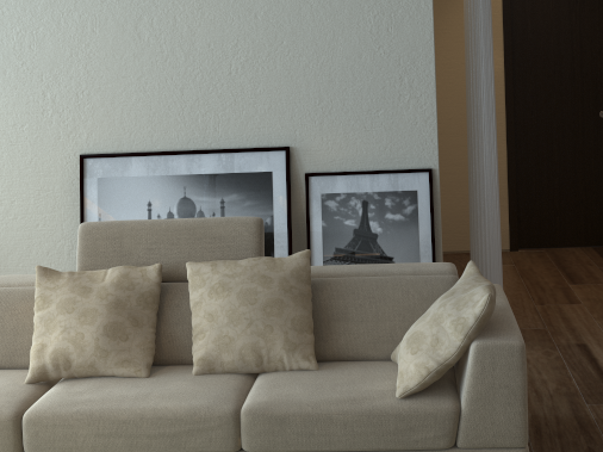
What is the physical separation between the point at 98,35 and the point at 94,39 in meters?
0.03

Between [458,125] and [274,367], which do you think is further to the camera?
[458,125]

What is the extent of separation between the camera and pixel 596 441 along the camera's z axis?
4.31m

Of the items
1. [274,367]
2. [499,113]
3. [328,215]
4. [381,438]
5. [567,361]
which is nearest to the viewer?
[381,438]

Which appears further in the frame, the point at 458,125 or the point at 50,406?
the point at 458,125

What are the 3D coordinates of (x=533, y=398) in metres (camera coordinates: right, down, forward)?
(1.06, 0.79, 4.89)

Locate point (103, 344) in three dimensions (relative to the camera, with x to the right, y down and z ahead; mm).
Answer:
(-764, 451, 4144)

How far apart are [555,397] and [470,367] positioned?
54.5 inches

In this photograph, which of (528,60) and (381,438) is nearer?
(381,438)

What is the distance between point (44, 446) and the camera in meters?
3.85

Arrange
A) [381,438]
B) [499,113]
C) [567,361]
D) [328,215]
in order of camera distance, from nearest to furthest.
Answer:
1. [381,438]
2. [567,361]
3. [328,215]
4. [499,113]

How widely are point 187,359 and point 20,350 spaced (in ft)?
2.26

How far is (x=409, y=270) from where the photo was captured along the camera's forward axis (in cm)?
443

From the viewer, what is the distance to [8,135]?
5990 millimetres

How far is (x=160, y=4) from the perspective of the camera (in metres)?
5.79

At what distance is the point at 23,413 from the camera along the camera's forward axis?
12.8ft

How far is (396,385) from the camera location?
387 centimetres

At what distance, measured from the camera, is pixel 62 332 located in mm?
4191

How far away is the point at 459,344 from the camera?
369cm

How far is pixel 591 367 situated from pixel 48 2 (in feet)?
11.5

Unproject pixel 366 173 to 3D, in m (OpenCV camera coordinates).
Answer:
(0.36, -0.29, 5.79)

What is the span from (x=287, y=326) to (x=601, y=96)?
5.27m

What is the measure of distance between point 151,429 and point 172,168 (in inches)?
92.0
